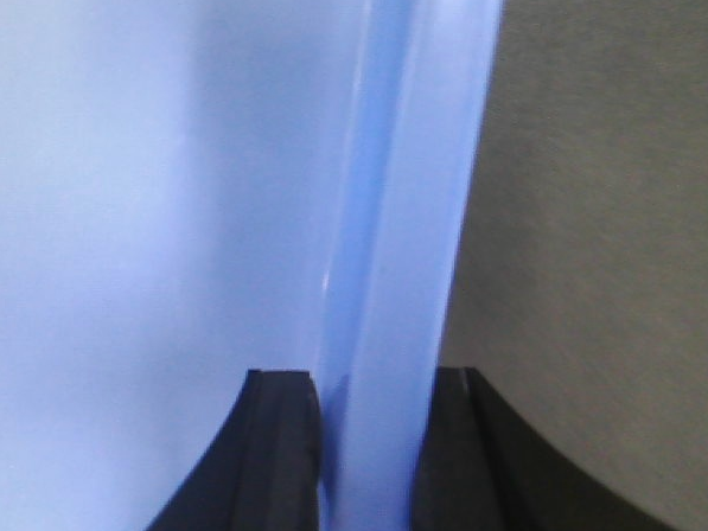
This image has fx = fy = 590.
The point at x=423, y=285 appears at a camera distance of ten centimetres.
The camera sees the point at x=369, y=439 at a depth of ten centimetres.
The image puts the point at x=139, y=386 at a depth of eighteen centimetres.
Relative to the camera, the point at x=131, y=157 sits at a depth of sixteen centimetres.
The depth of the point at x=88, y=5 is fifteen centimetres.
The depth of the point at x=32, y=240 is sixteen centimetres.
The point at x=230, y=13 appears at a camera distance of sixteen centimetres.
